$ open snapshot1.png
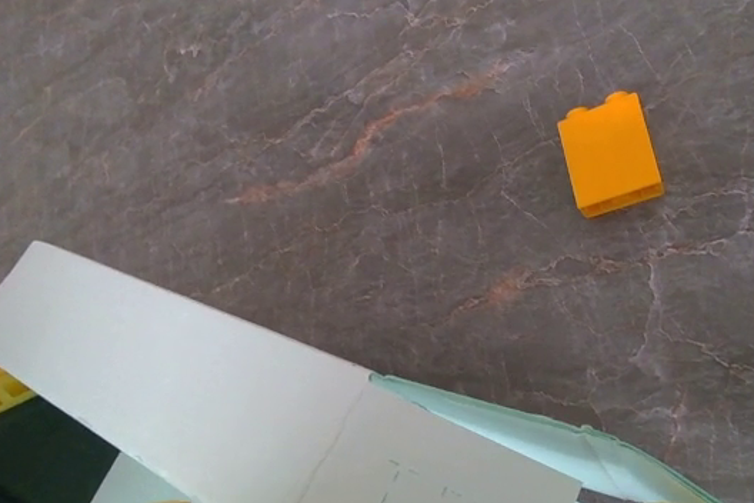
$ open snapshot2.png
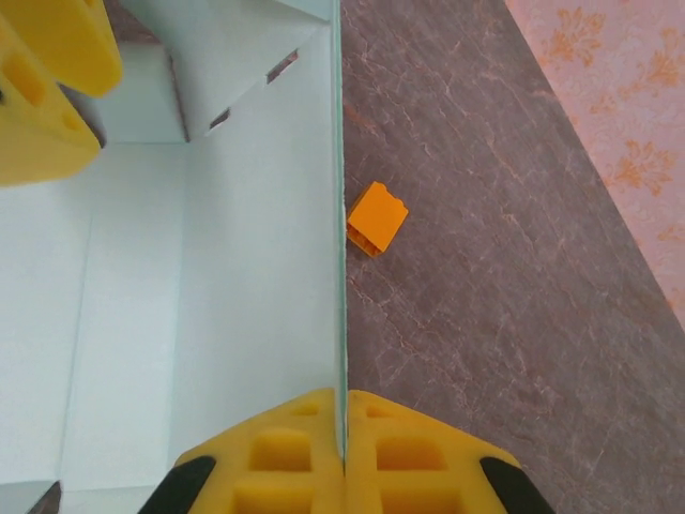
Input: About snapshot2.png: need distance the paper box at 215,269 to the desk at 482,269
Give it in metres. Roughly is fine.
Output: Roughly 0.22 m in a straight line.
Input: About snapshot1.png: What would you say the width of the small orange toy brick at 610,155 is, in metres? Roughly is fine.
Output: Maybe 0.03 m.
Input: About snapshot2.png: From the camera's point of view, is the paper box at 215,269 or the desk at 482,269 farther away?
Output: Probably the desk.
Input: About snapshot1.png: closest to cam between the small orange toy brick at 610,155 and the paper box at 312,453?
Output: The paper box is closer.
